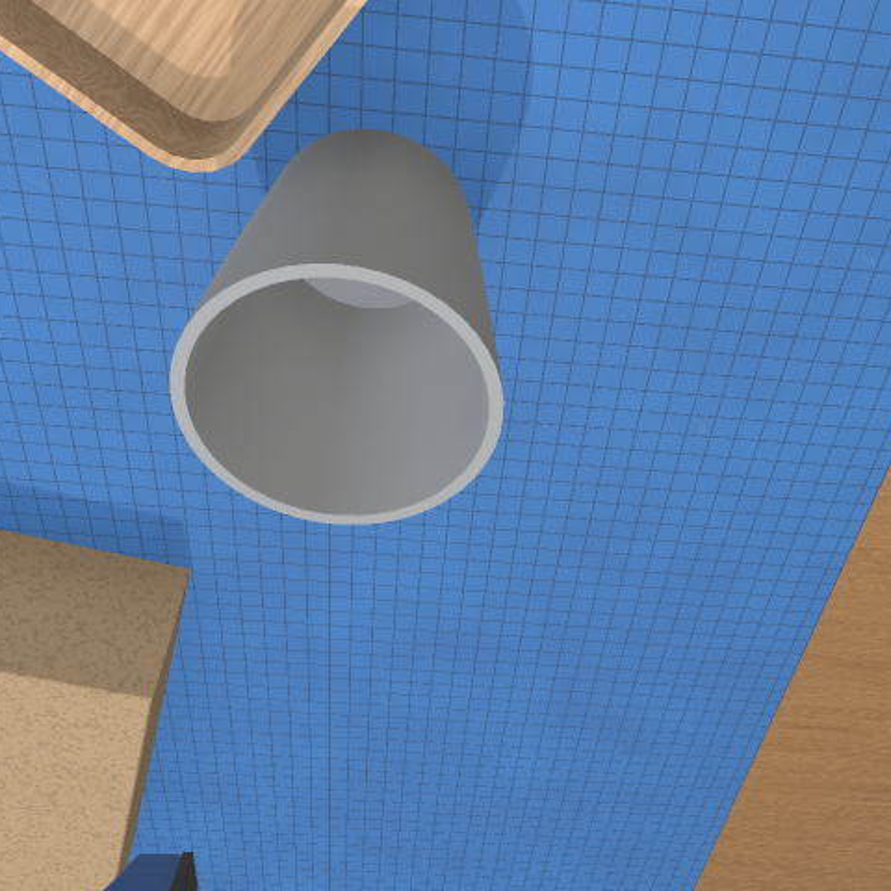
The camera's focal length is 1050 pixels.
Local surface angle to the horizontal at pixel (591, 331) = 0 deg
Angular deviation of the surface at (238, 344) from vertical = 6 deg
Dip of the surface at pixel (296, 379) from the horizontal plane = 84 deg
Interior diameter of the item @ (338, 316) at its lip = 8 cm
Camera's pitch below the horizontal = 49 deg
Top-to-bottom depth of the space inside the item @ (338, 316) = 10 cm
